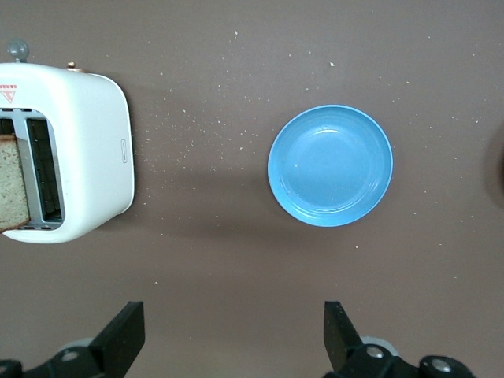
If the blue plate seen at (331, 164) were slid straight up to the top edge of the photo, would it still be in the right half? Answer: yes
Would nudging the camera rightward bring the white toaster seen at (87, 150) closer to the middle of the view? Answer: no
